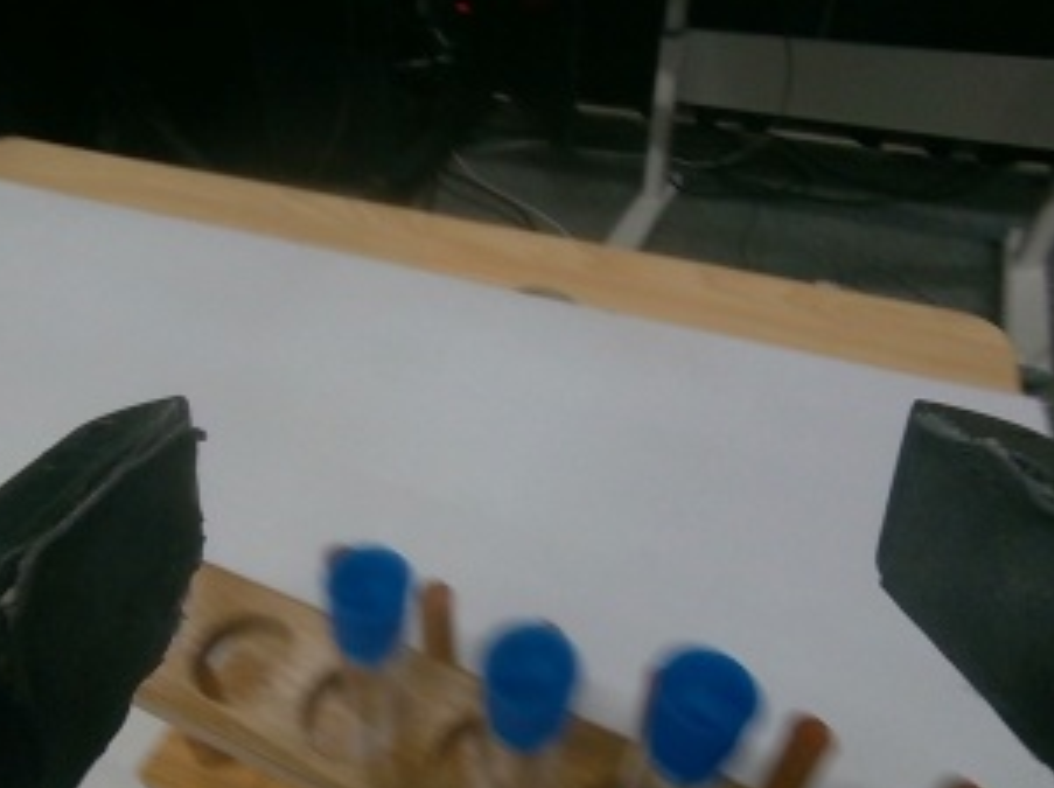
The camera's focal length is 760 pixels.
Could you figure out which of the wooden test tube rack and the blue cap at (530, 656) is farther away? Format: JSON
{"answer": "wooden test tube rack"}

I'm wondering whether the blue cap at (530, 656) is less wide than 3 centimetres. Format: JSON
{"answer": true}

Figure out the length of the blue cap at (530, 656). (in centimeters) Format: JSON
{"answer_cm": 2.1}

